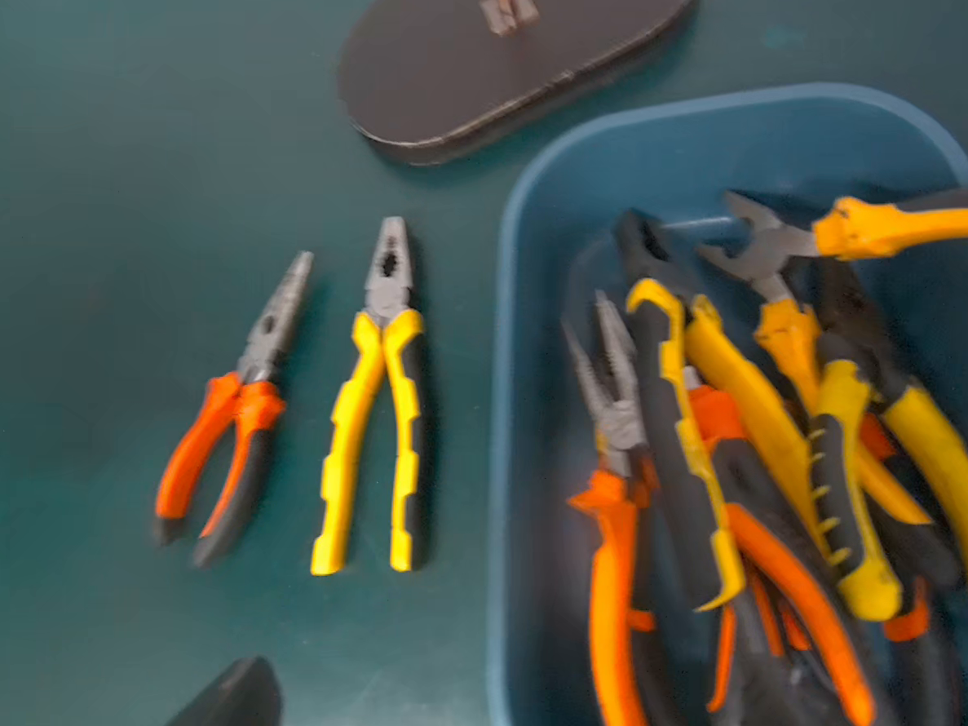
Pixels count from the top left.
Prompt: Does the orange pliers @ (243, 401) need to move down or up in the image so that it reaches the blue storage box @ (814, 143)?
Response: up

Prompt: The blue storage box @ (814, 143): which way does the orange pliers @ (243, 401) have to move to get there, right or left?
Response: right

